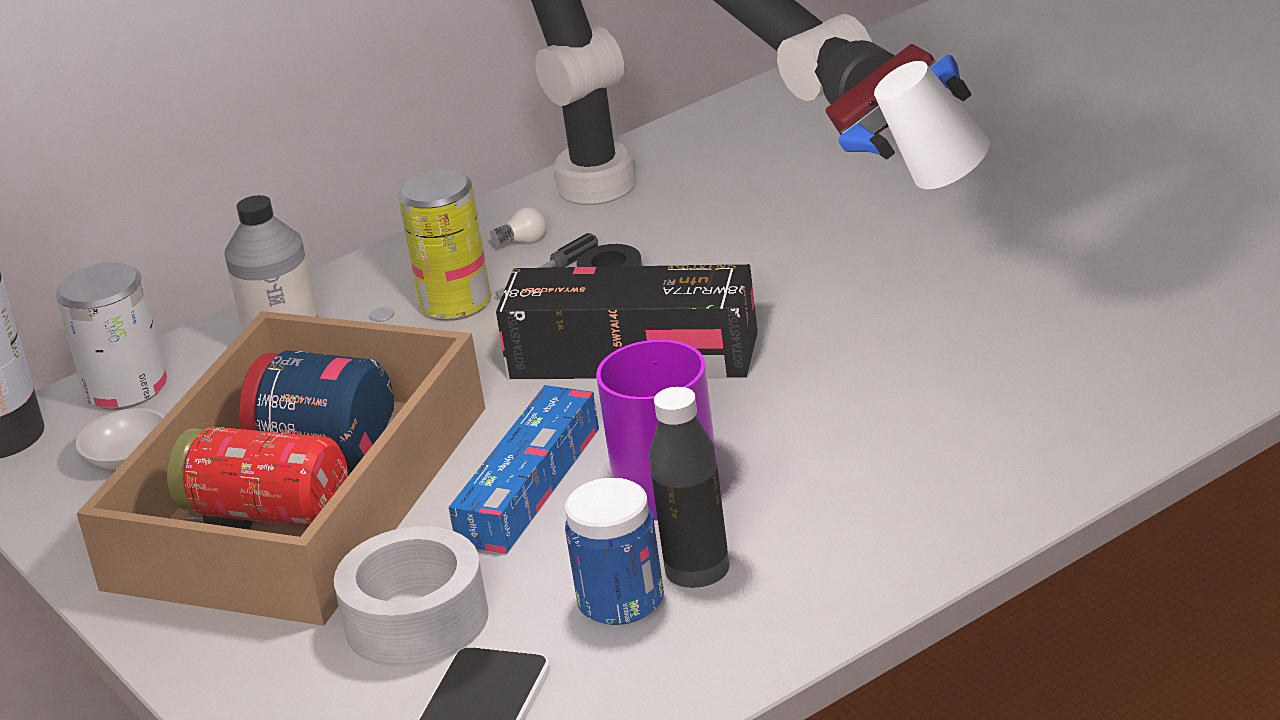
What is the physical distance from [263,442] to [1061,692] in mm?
1106

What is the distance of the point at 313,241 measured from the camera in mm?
2789

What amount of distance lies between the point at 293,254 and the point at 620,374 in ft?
1.229

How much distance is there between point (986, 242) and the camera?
230.3cm

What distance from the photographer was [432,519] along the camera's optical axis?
2040 millimetres

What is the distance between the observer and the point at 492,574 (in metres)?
1.968

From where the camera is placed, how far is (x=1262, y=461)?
3059 mm

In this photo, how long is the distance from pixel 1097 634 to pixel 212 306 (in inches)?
40.40

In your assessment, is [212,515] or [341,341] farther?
[341,341]

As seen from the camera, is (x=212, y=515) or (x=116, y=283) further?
(x=116, y=283)

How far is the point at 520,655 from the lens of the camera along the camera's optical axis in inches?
73.48

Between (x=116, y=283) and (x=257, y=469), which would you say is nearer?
(x=257, y=469)

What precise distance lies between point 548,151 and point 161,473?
38.28 inches

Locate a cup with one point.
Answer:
(929, 126)

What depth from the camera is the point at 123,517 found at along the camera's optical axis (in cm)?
195.9

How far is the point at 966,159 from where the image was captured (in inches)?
78.84

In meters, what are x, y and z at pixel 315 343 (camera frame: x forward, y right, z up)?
(2.186, -0.276, 0.014)

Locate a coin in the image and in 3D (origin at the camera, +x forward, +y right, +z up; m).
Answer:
[381,314], at (2.318, -0.233, 0.041)

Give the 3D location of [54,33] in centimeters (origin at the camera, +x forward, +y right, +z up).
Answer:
(251.5, -57.2, 31.9)
